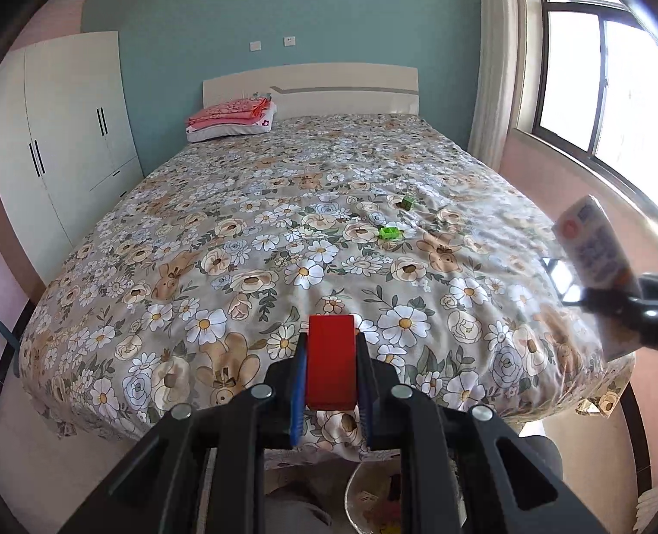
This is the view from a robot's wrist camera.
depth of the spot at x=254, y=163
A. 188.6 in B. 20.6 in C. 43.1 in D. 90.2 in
C.
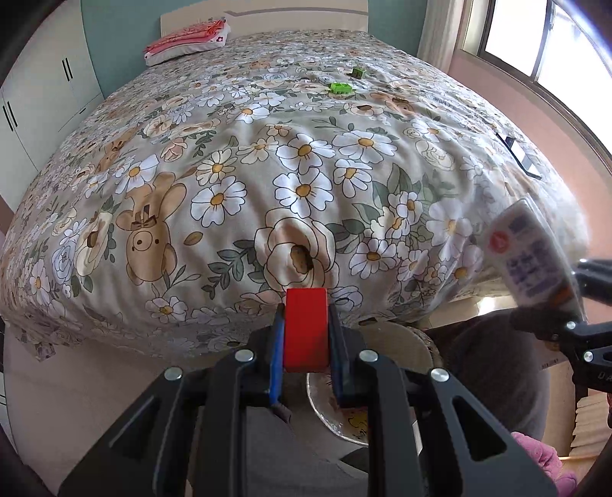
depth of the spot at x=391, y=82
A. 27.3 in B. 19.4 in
B.
